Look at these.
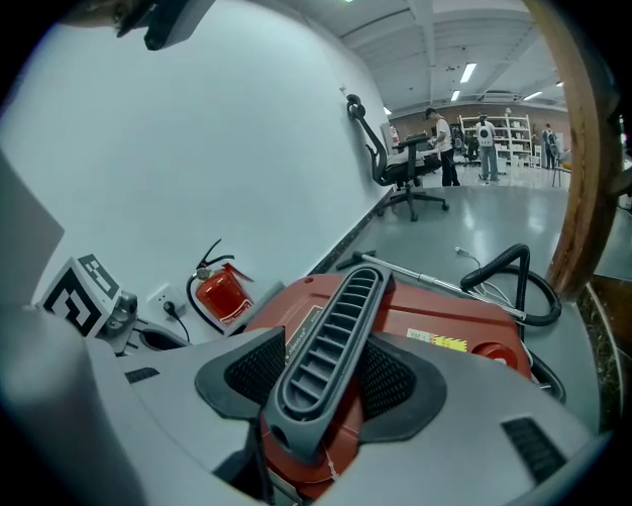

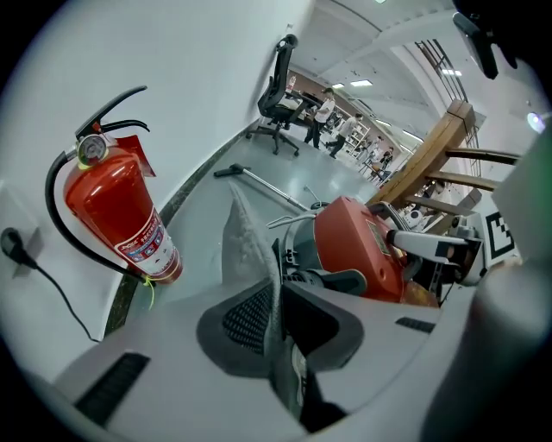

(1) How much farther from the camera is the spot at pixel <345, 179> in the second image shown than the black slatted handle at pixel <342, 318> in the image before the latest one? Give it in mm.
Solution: 1732 millimetres
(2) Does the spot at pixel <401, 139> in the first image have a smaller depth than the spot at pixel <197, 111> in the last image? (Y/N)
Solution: N
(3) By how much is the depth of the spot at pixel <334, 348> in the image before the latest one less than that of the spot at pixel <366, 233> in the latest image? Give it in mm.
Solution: 65 millimetres
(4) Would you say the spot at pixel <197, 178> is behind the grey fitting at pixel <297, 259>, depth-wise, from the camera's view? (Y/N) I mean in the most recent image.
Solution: Y
